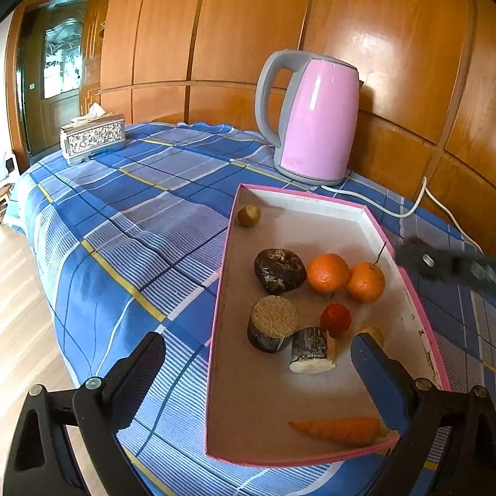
The small yellow-green fruit at x=248, y=216 is the target; the vertical direction the silver tissue box at x=92, y=138 needs to travel in the image is down.
From the small yellow-green fruit at x=248, y=216, the spot where the small red fruit at x=335, y=319 is lies, in the camera's frame, 7 centimeters to the right, 10 centimeters down and 9 centimeters back.
The side of the image the small yellow-green fruit at x=248, y=216 must move toward to reach the silver tissue box at x=92, y=138 is the left.
The answer for where the silver tissue box at x=92, y=138 is vertically in the image relative to the dark brown fruit at x=279, y=270 is up.
In this picture, the carrot is positioned, with respect to the silver tissue box at x=92, y=138, to the right.
The pink electric kettle lies, in relation to the pink-rimmed shallow box at x=225, y=263, on the right side of it in the image.
The dark brown fruit at x=279, y=270 is the target; the vertical direction the carrot needs to travel in the image is up.
